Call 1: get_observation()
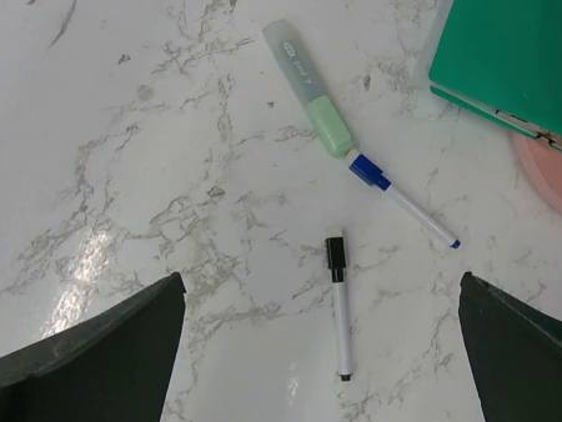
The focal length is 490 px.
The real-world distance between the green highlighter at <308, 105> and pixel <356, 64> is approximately 6 cm.
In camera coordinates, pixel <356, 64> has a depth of 40 cm.
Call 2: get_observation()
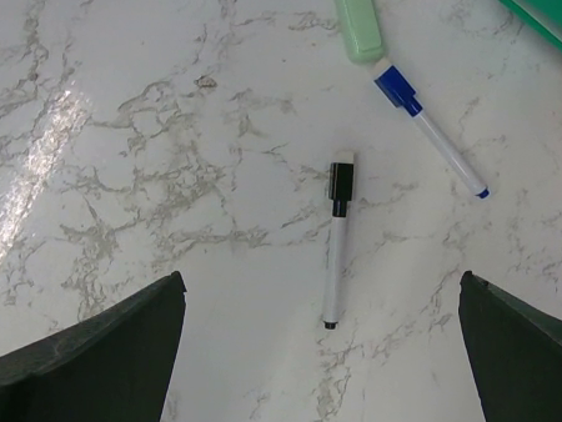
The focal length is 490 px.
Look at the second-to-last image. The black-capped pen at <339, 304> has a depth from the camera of 36 cm.
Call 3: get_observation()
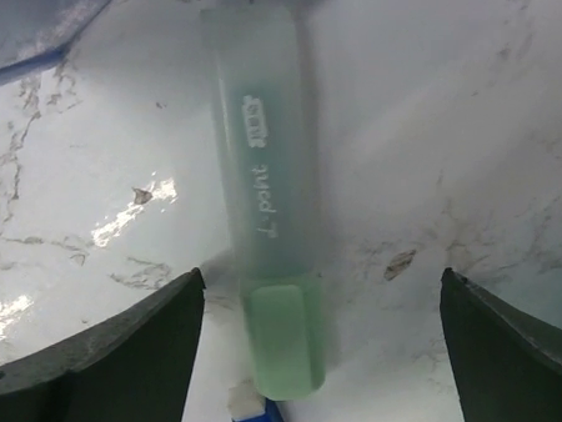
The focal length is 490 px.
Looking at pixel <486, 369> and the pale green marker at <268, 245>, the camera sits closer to pixel <486, 369>.
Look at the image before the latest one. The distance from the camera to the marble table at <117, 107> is 30 cm.
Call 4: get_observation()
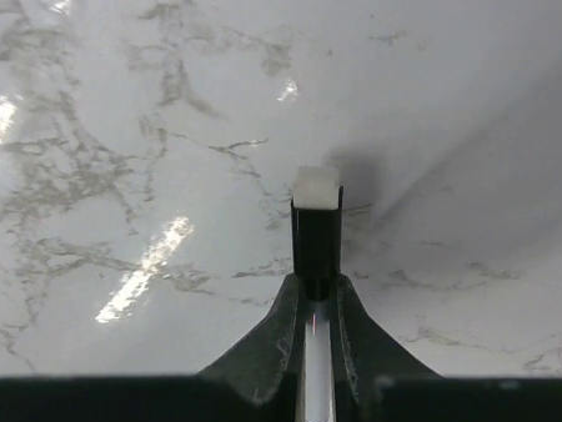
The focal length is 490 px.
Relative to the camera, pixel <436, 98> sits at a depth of 12 cm.
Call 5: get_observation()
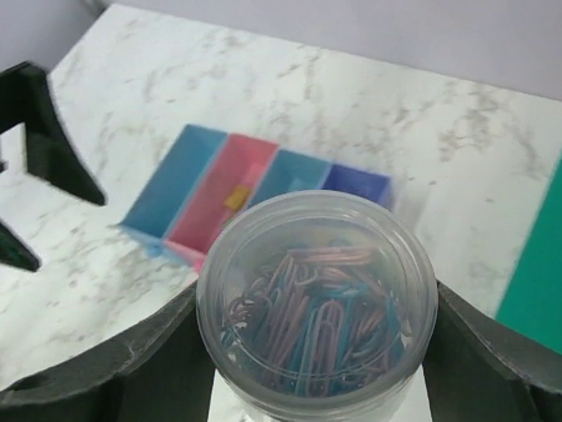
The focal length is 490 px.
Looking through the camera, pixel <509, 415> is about 7 cm away.
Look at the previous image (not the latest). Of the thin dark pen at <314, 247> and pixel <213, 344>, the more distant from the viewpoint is pixel <213, 344>.
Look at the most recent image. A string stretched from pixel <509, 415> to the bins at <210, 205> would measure 58 cm.
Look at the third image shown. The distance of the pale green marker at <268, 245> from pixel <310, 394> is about 6 cm.
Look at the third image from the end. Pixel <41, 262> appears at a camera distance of 16 cm.
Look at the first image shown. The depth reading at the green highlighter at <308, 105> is 38 cm.
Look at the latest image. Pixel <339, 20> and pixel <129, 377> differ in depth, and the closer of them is pixel <129, 377>.
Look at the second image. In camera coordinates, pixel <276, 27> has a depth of 30 cm.
